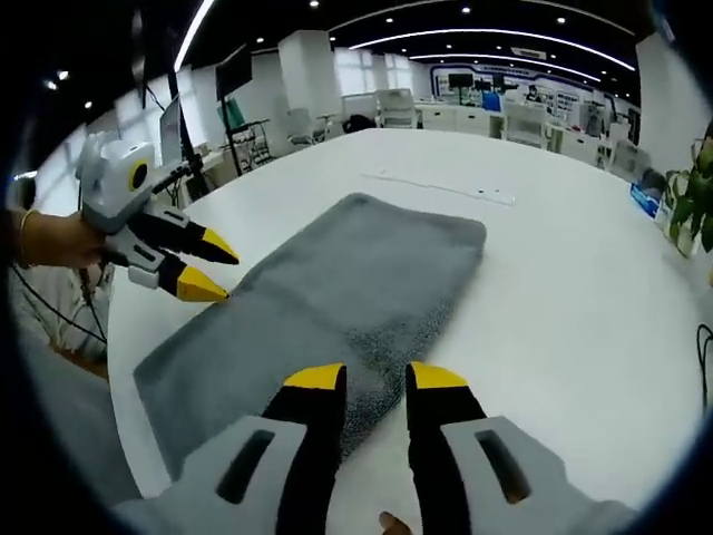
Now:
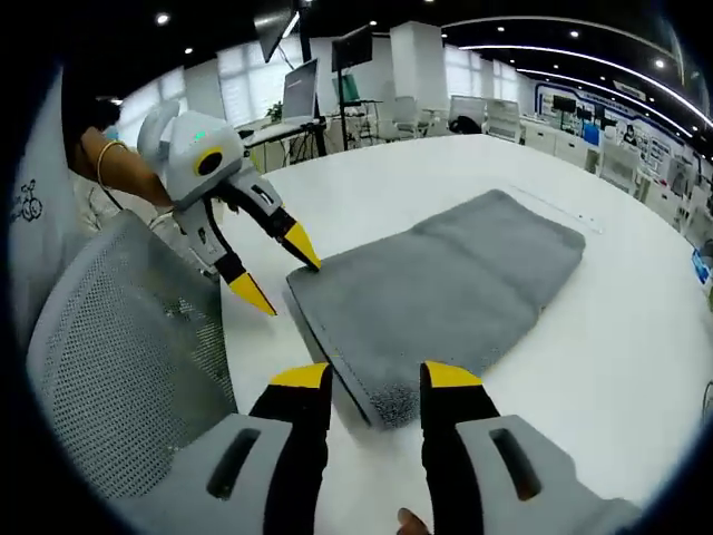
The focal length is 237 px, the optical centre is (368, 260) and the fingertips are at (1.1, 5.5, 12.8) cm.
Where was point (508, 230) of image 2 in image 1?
[373, 241]
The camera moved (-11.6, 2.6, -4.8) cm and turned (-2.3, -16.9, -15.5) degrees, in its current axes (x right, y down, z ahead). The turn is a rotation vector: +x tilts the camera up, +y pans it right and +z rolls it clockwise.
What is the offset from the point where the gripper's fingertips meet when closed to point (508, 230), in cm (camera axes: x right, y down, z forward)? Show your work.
Match in image 1: (373, 241)
Lens distortion: too large to triangulate
Depth by eye ≈ 28.2 cm
Right of the camera ≈ 19.3 cm
Down from the camera ≈ -4.2 cm
Offset = (right, down, depth) − fingertips = (19.3, -4.2, 28.2) − (1.1, 5.5, 12.8) = (18.2, -9.7, 15.4) cm
Between the fingers? no
